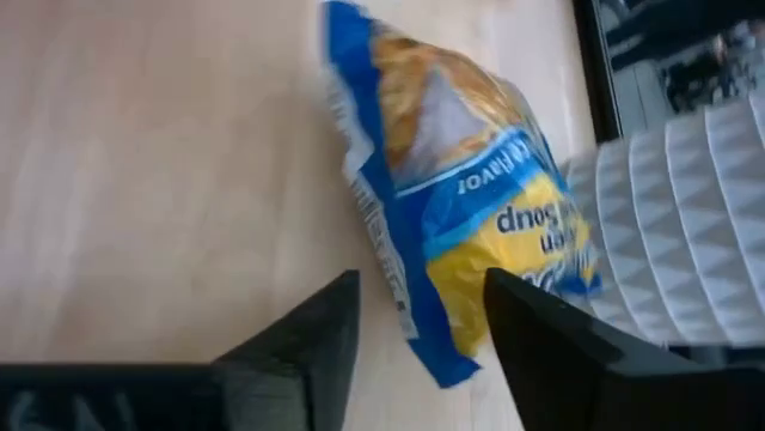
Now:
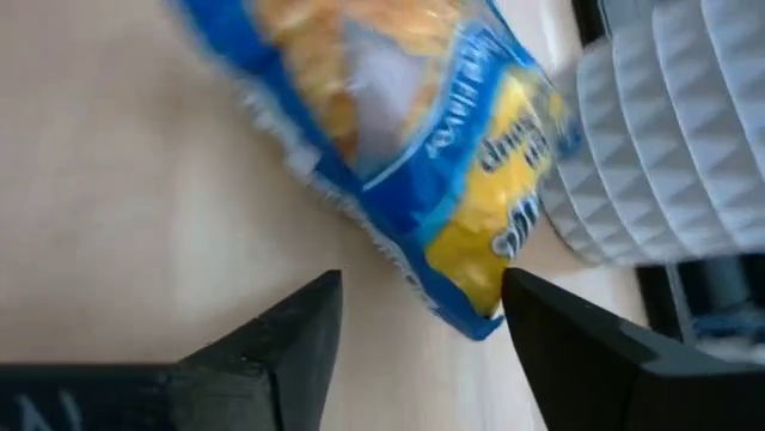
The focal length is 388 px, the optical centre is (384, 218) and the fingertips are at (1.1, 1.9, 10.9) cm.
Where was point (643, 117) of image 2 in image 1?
[652, 218]
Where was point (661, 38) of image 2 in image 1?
[671, 153]
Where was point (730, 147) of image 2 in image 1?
[726, 255]
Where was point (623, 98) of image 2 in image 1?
[636, 198]
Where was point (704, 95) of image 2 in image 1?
[707, 207]
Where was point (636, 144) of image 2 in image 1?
[644, 239]
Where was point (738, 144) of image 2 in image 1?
[733, 254]
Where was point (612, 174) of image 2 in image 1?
[621, 261]
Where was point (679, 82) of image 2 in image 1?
[685, 192]
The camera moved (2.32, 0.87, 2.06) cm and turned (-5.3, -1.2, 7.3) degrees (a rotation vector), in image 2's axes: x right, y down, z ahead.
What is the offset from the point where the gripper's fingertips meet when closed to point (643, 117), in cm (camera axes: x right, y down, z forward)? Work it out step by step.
Match in image 1: (652, 218)
Lens distortion: small
Without the rotation = (652, 218) rotated by (5.3, 1.2, -7.3) degrees = (662, 146)
Parallax in y = 146 − 117 = 29 px
Pixels from centre = 146 − 218 = -72 px
Depth = (focal length × move down − pixels from centre × move ahead) / parallax = (388 × 0.87 − (-72) × 2.06) / 29 = (337.56 − (-148.32)) / 29 = 485.88 / 29 = 16.8 cm
Right of the camera ≈ 11.4 cm
Down from the camera ≈ -4.4 cm
From the fingertips = (right, down, depth) − fingertips = (11.4, -4.4, 16.8) − (1.1, 1.9, 10.9) = (10.3, -6.3, 5.9) cm
Between the fingers? no
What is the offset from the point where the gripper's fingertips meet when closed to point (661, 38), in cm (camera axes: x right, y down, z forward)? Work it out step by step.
Match in image 1: (671, 153)
Lens distortion: small
Without the rotation = (671, 153) rotated by (5.3, 1.2, -7.3) degrees = (678, 76)
Parallax in y = 76 − 38 = 38 px
Pixels from centre = 76 − 218 = -142 px
Depth = (focal length × move down − pixels from centre × move ahead) / parallax = (388 × 0.87 − (-142) × 2.06) / 38 = (337.56 − (-292.52)) / 38 = 630.08 / 38 = 16.6 cm
Right of the camera ≈ 12.0 cm
Down from the camera ≈ -7.8 cm
From the fingertips = (right, down, depth) − fingertips = (12.0, -7.8, 16.6) − (1.1, 1.9, 10.9) = (10.9, -9.7, 5.7) cm
Between the fingers? no
